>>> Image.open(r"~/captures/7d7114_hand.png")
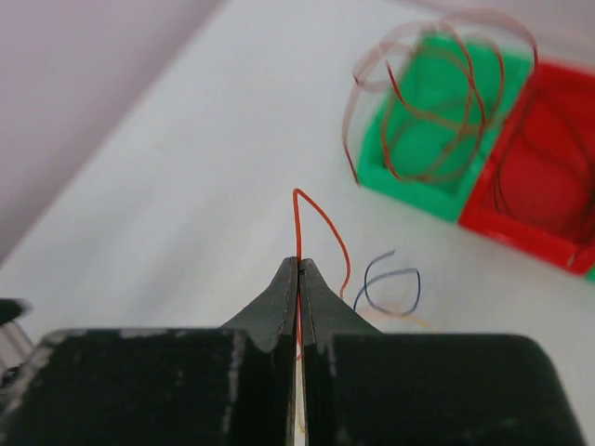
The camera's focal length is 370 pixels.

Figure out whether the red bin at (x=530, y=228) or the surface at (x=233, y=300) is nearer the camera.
the red bin at (x=530, y=228)
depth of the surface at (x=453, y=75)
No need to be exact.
0.42 m
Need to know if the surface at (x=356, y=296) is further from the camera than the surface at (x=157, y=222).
no
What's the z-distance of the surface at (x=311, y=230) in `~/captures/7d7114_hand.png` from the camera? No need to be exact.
0.44 m
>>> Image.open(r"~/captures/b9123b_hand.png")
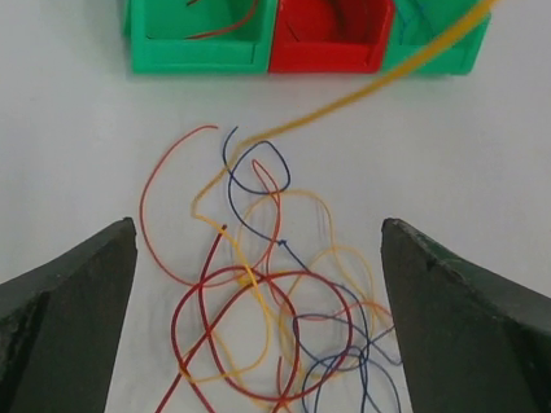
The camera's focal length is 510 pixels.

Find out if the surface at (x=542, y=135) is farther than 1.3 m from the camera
no
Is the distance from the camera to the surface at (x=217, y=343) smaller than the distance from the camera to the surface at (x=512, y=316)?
no
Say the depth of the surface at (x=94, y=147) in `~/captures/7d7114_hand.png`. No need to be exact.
0.62 m
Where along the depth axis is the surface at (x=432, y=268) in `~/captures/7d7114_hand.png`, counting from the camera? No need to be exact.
0.40 m
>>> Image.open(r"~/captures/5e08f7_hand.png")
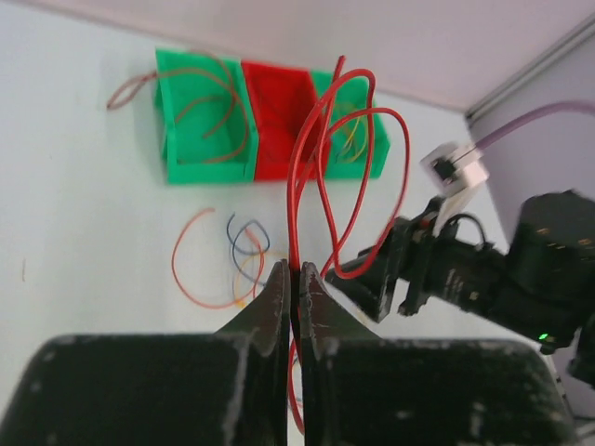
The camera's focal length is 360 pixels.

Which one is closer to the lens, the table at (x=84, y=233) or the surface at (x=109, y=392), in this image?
the surface at (x=109, y=392)
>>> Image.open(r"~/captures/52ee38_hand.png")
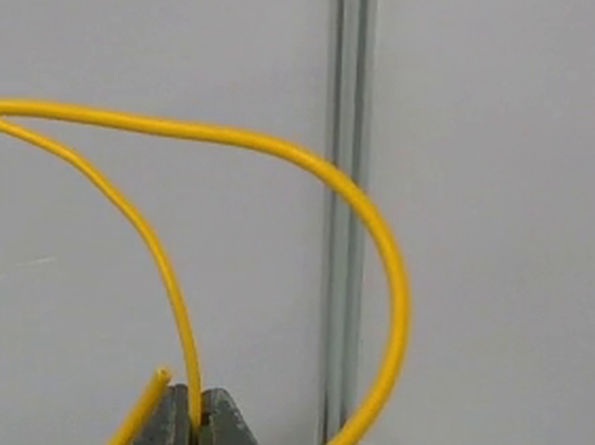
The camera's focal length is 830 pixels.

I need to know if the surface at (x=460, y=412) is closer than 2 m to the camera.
yes
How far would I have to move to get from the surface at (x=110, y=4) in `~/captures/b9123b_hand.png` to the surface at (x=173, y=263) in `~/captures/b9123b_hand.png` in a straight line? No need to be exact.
0.25 m
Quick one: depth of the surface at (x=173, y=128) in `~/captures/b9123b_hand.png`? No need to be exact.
0.43 m
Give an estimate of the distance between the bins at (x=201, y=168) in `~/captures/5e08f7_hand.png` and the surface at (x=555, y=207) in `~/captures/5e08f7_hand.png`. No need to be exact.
0.40 m
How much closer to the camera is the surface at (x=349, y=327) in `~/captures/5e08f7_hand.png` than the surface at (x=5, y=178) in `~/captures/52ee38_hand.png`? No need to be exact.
0.56 m
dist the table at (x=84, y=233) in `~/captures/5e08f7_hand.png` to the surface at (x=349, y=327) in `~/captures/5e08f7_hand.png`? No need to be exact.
0.44 m
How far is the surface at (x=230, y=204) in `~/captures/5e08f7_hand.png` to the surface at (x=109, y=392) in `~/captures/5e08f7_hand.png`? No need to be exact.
0.51 m
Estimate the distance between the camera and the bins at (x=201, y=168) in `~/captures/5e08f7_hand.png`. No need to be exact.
0.49 m
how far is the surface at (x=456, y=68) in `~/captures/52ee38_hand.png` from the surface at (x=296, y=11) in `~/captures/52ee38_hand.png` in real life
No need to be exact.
0.15 m
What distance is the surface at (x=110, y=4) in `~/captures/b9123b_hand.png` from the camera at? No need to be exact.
0.45 m
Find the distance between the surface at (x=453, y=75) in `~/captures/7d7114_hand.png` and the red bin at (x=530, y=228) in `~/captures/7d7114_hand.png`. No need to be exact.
0.20 m
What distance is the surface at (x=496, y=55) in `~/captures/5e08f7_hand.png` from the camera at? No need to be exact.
0.77 m
